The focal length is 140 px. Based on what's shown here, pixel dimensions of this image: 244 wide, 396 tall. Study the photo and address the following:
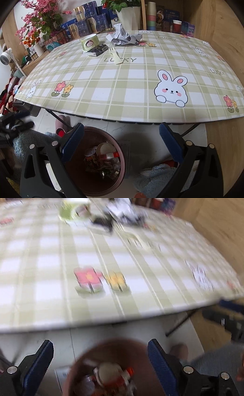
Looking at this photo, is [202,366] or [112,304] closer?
[112,304]

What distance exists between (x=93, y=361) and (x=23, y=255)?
323 mm

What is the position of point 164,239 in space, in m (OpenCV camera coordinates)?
(0.130, -0.169, 0.391)

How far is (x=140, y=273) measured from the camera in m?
0.245

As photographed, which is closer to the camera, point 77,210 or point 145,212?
point 77,210

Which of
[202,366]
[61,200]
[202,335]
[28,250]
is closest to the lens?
[28,250]

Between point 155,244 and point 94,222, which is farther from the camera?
point 155,244

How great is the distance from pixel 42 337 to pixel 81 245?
515mm

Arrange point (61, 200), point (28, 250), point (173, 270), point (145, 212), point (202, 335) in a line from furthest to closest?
point (202, 335) > point (145, 212) > point (61, 200) > point (173, 270) > point (28, 250)

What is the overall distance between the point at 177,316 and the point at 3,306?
94.0 centimetres

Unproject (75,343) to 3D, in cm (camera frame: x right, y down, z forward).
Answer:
(-20.8, 21.3, 60.8)

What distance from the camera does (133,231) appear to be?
356mm

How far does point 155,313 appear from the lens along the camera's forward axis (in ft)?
0.663

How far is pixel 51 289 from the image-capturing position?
0.170 metres

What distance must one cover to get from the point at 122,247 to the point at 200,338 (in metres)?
0.867

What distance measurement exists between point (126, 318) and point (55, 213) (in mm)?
355

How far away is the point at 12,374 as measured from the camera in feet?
0.174

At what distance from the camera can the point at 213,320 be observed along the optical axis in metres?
0.172

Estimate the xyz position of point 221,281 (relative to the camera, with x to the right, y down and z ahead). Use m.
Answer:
(0.316, -0.050, 0.370)

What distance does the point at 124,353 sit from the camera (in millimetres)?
380

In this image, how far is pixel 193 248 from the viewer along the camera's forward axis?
17.67 inches

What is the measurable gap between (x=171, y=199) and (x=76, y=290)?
0.922 metres

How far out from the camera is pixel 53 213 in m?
0.320
